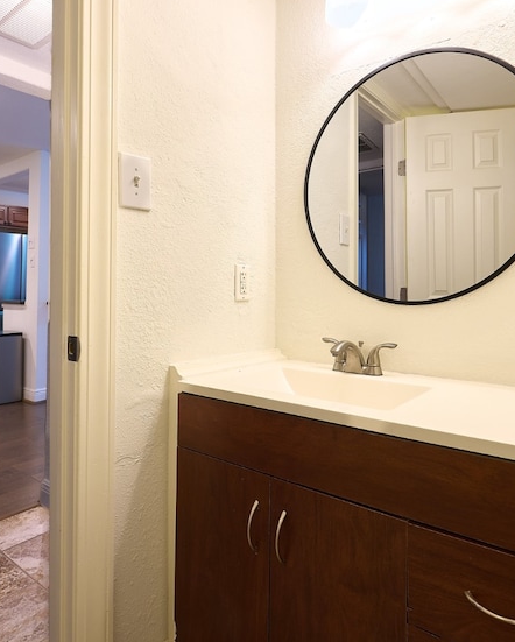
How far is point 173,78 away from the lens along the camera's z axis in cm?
132

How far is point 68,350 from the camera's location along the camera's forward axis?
3.55ft

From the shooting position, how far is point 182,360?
1317 millimetres

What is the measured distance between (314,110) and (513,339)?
3.17 ft

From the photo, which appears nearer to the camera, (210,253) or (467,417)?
(467,417)

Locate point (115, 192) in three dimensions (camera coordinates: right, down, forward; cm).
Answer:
(-33, -29, 114)

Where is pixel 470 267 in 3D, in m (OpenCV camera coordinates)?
(0.57, -0.14, 1.23)

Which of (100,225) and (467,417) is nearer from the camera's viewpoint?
(467,417)

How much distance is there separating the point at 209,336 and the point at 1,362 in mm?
3894

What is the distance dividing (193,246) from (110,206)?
0.95 feet

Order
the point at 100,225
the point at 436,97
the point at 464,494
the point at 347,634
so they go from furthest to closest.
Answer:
the point at 436,97 → the point at 100,225 → the point at 347,634 → the point at 464,494

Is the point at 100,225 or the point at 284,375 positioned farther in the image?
the point at 284,375

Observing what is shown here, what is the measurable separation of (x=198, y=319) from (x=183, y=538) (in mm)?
608

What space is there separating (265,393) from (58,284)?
53 cm

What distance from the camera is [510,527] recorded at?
65 cm

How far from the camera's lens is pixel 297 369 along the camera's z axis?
55.0 inches

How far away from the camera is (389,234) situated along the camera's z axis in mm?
1393

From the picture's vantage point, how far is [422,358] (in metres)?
1.30

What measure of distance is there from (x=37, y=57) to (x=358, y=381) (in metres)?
2.70

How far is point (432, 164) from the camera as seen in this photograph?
133 centimetres

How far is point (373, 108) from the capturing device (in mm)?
1441

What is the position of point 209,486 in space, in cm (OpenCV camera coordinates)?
(-12, 42, 113)

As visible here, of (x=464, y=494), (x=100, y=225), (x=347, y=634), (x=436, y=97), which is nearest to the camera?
(x=464, y=494)
